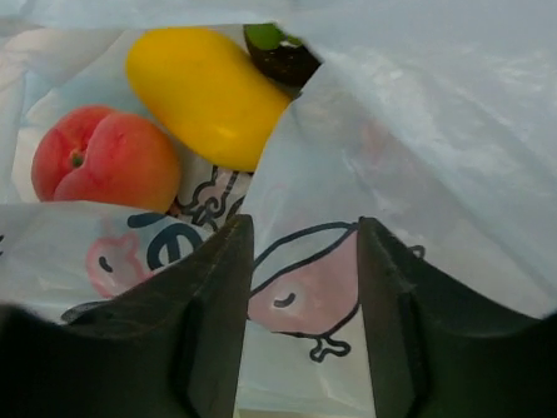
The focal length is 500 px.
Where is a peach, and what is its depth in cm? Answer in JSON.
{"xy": [103, 155], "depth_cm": 25.9}
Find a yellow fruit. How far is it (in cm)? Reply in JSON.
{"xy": [192, 76], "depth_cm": 27.2}
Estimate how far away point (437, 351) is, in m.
0.064
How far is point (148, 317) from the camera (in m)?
0.074
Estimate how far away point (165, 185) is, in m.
0.279
